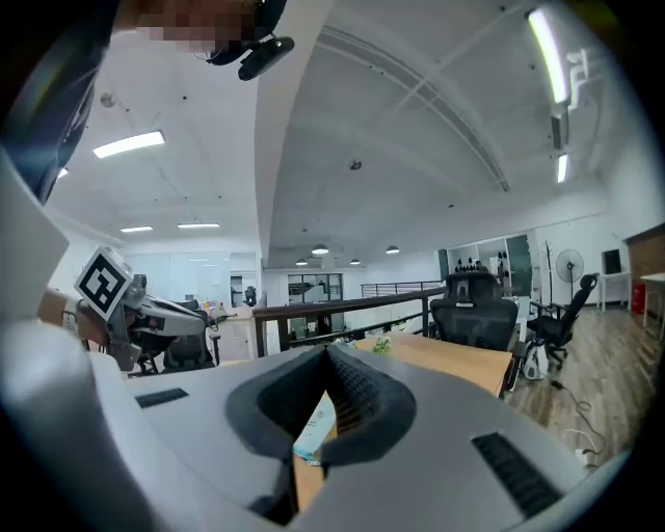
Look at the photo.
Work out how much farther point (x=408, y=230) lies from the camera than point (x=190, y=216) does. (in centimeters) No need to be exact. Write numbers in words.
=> one hundred forty-nine centimetres
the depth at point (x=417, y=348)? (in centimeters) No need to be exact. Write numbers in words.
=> seventy-four centimetres
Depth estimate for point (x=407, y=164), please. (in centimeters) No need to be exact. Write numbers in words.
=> two hundred sixty-three centimetres
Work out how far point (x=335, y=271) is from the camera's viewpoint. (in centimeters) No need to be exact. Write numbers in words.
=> six hundred forty-nine centimetres
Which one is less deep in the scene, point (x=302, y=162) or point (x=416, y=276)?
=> point (x=302, y=162)
